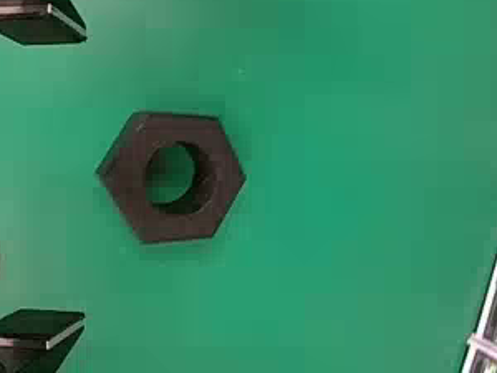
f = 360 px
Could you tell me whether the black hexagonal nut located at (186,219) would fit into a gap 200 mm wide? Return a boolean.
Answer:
True
